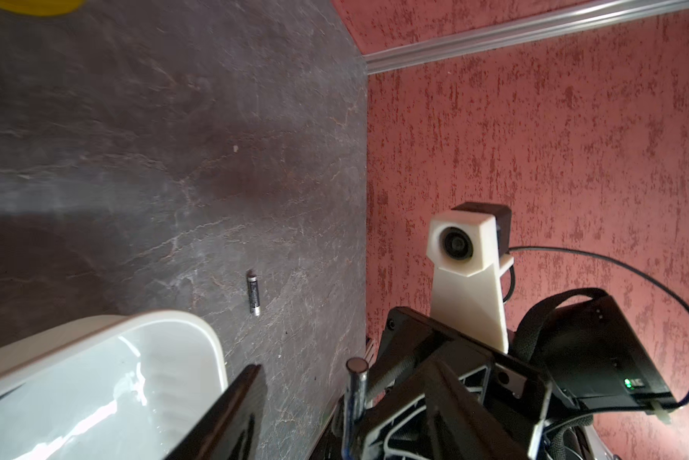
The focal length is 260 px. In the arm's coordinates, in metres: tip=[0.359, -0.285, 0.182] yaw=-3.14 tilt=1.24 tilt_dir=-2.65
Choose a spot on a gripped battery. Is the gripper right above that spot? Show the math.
Gripped battery: at (355, 384)
Spot straight below the gripper: (85, 318)
Gap right in the picture ≈ 0.008 m
Gap up in the picture ≈ -0.007 m
Picture right, in the arm's axes = (cos(yaw), sin(yaw)) = (cos(-3.14), sin(-3.14)) = (-1.000, -0.002)
Picture up, in the arm's axes = (-sin(yaw), cos(yaw)) = (0.002, -1.000)
Move = gap right × picture right + gap up × picture up = 0.008 × (-1.000, -0.002) + (-0.007) × (0.002, -1.000) = (-0.008, 0.007) m
New position = tip + move = (0.359, -0.285) + (-0.008, 0.007) = (0.351, -0.278) m
Distance to move = √((-0.008)² + 0.007²) = 0.011 m
Lined up (within 0.02 m)? 0.011 < 0.02, so yes
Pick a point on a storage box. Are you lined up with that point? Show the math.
Storage box: at (131, 324)
Spot straight below the gripper: (85, 318)
Gap right in the picture ≈ -0.013 m (measured parallel to the ground, though from here the point appears right of the landing spot)
Gap up in the picture ≈ 0.009 m (measured parallel to the ground, though from here the point appears below the landing spot)
Picture right, in the arm's axes = (cos(yaw), sin(yaw)) = (cos(-3.14), sin(-3.14)) = (-1.000, -0.002)
Picture up, in the arm's axes = (-sin(yaw), cos(yaw)) = (0.002, -1.000)
Move = gap right × picture right + gap up × picture up = -0.013 × (-1.000, -0.002) + 0.009 × (0.002, -1.000) = (0.013, -0.009) m
New position = tip + move = (0.359, -0.285) + (0.013, -0.009) = (0.372, -0.294) m
Distance to move = √(0.013² + (-0.009)²) = 0.016 m
Lined up (within 0.02 m)? 0.016 < 0.02, so yes
